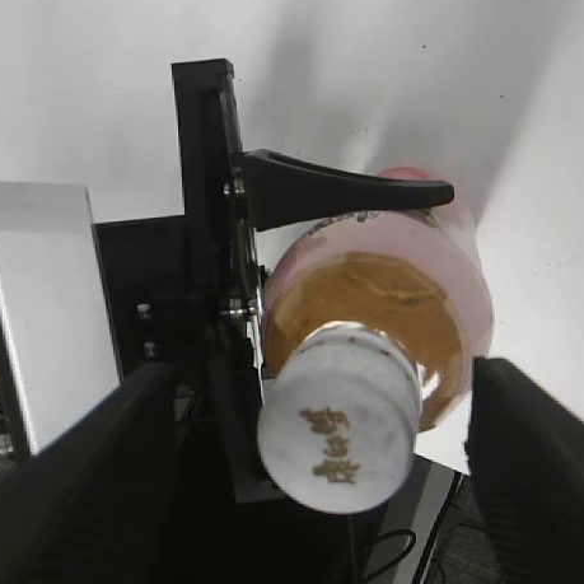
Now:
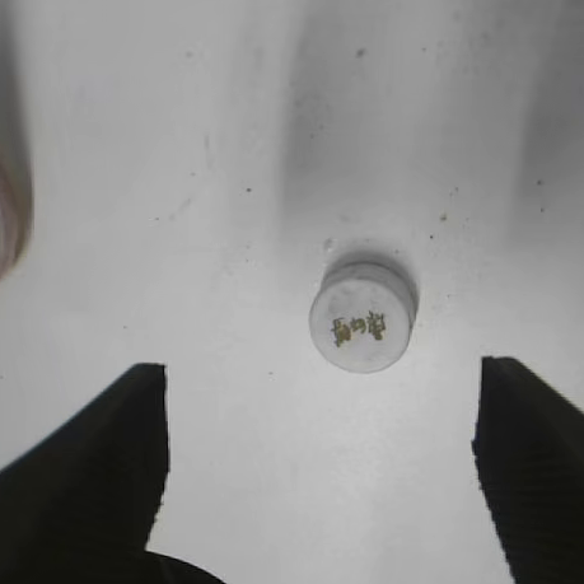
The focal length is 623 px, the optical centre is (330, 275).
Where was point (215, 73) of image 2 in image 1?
out of view
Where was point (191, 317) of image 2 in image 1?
[550, 326]
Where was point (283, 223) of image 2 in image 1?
out of view
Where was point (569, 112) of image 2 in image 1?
out of view
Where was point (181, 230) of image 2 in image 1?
[567, 275]
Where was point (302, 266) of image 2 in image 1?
out of view
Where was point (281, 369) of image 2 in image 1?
out of view
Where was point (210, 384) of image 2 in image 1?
[544, 369]
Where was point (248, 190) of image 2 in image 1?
out of view
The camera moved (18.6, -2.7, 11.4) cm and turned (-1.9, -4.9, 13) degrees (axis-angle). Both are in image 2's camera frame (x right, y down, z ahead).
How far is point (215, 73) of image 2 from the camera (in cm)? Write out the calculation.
Match in image 1: out of view, so can't triangulate
Depth ~ 17.1 cm
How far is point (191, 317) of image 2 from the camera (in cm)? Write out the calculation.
Match in image 1: (550, 326)
Lens distortion: small
With the camera's turn undone = (550, 326) rotated by (1.9, 4.9, -13) degrees = (615, 248)
Shift in x = 615 - 191 = 424 px
Pixels from centre = 615 - 330 = 285 px
Depth = (focal length * move right - pixels from centre * move ahead) / shift = (623 * 18.6 - 285 * 11.4) / 424 = (11587.8 - 3249) / 424 = 8338.8 / 424 = 19.7 cm
